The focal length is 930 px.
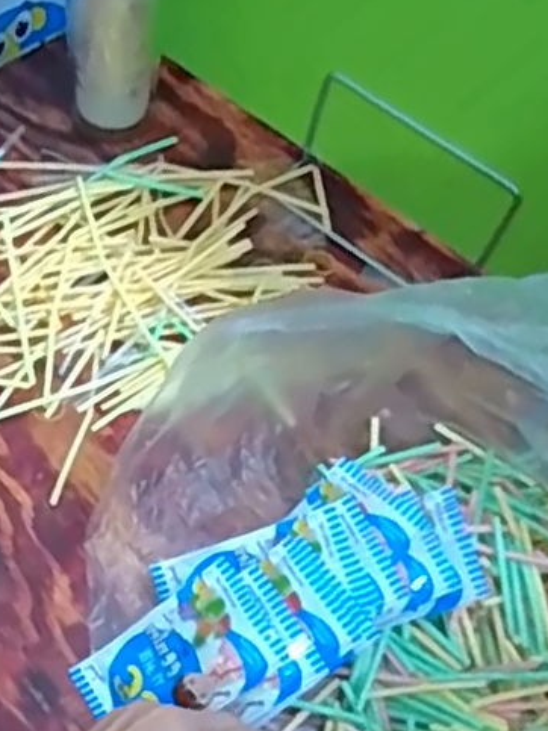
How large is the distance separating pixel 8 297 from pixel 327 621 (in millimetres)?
288

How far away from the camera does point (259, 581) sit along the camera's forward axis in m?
0.475

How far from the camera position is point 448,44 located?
95.3 cm

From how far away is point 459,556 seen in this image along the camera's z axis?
1.644 feet

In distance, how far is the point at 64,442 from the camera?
0.548 metres

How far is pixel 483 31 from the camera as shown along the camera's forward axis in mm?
960

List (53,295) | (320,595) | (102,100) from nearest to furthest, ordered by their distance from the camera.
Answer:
(320,595), (53,295), (102,100)

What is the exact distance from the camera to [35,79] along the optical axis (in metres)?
0.713

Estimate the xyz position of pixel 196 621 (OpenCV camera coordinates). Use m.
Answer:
(-0.040, 0.133, 0.470)

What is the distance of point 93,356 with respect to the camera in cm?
57.8

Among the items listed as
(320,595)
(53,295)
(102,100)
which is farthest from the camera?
(102,100)

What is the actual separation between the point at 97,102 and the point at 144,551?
32.2cm

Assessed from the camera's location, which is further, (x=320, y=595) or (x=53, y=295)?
(x=53, y=295)

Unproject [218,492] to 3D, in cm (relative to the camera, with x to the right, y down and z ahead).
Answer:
(-3.2, 7.4, 53.1)

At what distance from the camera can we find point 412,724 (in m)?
0.463

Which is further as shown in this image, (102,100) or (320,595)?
(102,100)

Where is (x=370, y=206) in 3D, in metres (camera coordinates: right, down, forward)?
(0.064, -0.110, 0.708)

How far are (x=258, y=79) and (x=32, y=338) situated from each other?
43.2 centimetres

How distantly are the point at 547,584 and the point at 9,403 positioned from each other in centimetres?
32.1

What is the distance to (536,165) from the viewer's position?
103.7 cm

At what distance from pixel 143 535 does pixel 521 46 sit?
2.194 feet

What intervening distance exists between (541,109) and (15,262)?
1.988ft

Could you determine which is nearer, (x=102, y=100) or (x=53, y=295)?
(x=53, y=295)
